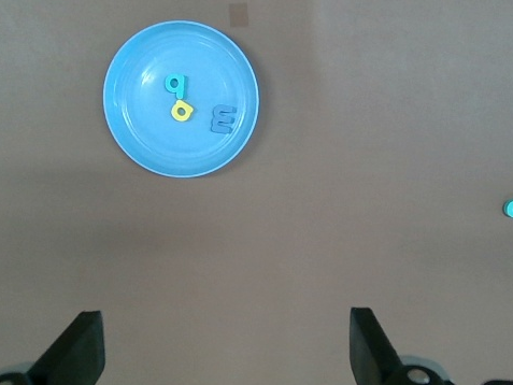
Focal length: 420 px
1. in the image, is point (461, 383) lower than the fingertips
Yes.
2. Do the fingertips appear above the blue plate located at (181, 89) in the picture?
No.
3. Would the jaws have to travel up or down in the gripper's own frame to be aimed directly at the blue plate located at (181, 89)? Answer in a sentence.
For pointing at the blue plate located at (181, 89), the required vertical shift in the gripper's own frame is up.
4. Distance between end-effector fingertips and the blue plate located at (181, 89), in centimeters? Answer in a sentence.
The straight-line distance between the gripper tips and the blue plate located at (181, 89) is 41.5cm.
